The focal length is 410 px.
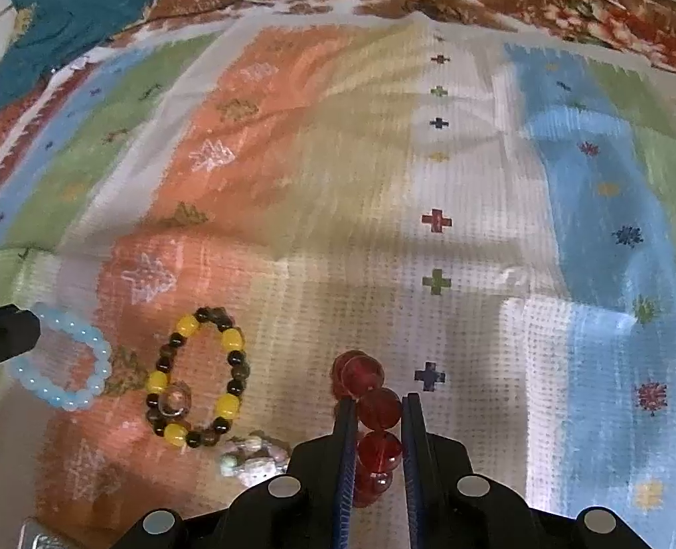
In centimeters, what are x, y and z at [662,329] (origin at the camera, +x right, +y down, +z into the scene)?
(20.7, 3.1, 20.0)

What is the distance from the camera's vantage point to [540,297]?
21.5 centimetres

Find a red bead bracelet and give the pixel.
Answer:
(374, 409)

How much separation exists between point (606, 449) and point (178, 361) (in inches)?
10.07

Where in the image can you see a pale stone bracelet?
(253,456)

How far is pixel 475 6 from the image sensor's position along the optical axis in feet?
1.626

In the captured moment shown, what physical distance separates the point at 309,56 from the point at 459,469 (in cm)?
45.0

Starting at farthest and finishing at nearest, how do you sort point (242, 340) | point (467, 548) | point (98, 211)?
point (98, 211) > point (242, 340) > point (467, 548)

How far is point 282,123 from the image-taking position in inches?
13.76

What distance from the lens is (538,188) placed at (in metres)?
0.277

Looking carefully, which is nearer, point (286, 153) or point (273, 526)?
point (273, 526)

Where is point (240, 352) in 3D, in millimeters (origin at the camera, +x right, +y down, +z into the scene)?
(-57, 44, 229)

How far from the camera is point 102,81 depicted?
0.481m

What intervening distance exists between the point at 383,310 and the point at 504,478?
11.5 cm

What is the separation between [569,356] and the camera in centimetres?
20.4

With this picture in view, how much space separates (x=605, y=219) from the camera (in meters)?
0.254

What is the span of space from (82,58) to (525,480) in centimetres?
83.4

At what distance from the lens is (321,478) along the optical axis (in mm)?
78

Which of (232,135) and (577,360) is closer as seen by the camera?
(577,360)
